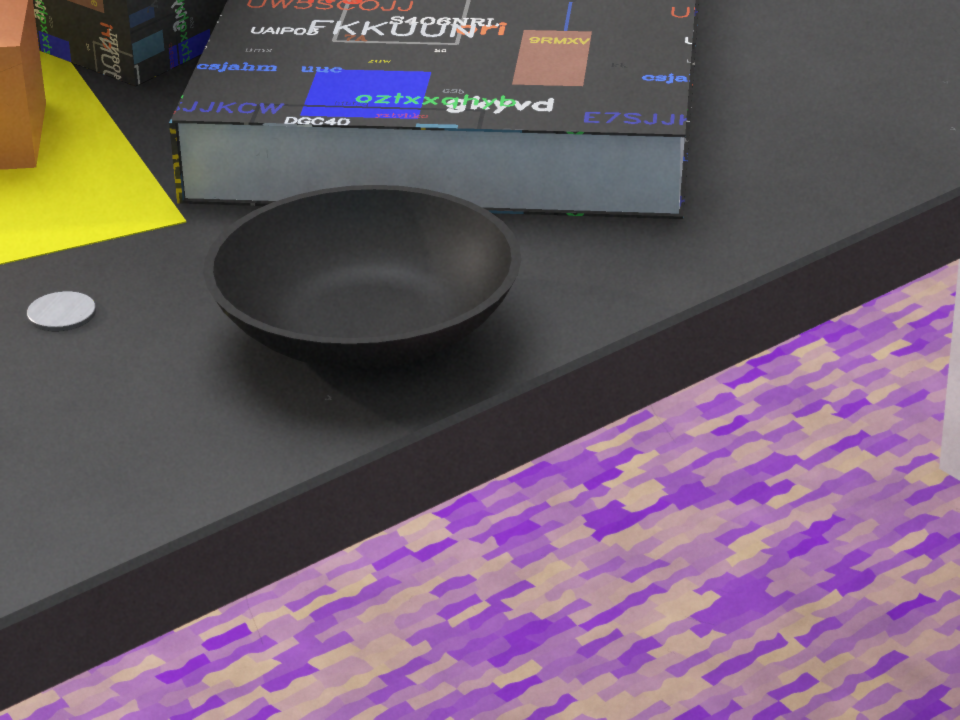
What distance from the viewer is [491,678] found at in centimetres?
168.0

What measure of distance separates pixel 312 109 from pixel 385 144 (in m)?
0.028

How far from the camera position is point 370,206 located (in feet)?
2.532

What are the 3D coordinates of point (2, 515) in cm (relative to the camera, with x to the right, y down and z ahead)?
(-13.2, 4.3, 66.6)

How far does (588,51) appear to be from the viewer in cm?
83.8

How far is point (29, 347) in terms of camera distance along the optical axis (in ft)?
2.430

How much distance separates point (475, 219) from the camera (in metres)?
0.757

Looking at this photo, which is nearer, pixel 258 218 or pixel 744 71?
pixel 258 218

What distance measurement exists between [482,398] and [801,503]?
3.831ft

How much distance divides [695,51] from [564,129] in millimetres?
139

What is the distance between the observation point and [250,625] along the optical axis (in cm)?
173.7

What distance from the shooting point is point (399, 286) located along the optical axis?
75.9 cm

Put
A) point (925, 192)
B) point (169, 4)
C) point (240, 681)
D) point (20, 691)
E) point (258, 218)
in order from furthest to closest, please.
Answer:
point (240, 681) > point (169, 4) > point (925, 192) > point (258, 218) > point (20, 691)

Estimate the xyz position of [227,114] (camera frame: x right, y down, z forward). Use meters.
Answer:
(-0.084, -0.082, 0.803)

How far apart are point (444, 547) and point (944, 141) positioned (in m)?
1.010

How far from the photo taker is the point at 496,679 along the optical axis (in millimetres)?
1679

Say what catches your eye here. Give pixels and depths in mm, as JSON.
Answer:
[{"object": "bowl", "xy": [362, 274], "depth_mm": 765}]

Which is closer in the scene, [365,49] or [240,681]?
[365,49]
